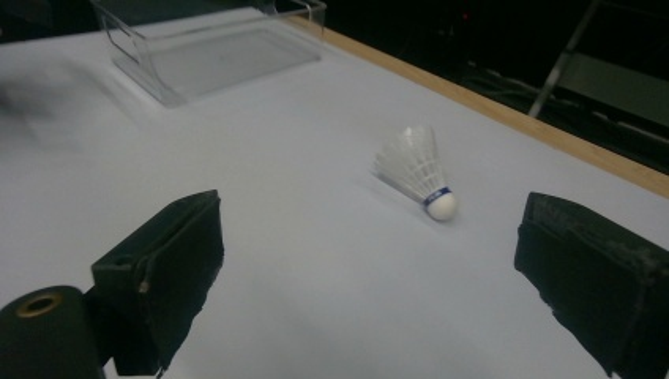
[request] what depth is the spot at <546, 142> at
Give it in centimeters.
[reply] 41.3 centimeters.
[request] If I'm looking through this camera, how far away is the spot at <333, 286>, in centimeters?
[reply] 24.2 centimeters.
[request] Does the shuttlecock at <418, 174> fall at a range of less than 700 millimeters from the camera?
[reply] Yep.
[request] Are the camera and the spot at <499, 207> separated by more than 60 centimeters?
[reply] Nope.
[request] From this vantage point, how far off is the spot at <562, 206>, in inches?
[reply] 3.1 inches.
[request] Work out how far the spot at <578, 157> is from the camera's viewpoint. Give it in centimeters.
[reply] 39.7 centimeters.
